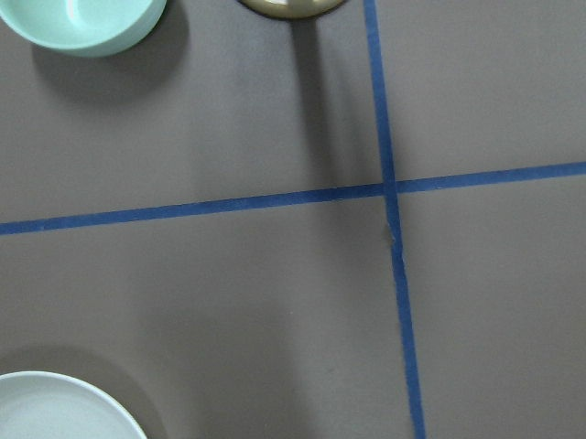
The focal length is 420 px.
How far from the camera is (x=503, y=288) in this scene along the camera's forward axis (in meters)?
0.33

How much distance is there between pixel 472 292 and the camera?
1.085 feet

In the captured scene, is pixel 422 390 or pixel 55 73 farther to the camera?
pixel 55 73

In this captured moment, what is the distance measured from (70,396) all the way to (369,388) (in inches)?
9.41

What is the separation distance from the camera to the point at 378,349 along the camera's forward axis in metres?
0.33

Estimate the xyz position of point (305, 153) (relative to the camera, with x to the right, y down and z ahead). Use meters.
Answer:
(0.009, -0.053, 0.343)

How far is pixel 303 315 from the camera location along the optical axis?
336 millimetres

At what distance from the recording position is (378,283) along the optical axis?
0.34 m

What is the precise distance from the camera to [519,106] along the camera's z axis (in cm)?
33.6

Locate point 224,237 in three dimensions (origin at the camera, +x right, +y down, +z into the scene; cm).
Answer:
(-5.6, 1.6, 34.3)

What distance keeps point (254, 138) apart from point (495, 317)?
238 millimetres

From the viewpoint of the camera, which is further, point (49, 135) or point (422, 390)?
point (49, 135)

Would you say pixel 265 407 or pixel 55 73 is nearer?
pixel 265 407

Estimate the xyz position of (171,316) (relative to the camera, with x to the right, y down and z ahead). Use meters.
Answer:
(-0.099, 0.080, 0.342)

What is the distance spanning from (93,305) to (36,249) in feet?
0.22

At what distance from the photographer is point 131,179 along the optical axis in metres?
0.35

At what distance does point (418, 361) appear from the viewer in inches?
13.00

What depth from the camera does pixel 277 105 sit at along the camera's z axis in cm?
34.6

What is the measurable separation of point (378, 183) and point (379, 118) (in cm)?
5.3

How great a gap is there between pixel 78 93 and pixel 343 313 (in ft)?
0.94

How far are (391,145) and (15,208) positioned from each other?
315mm
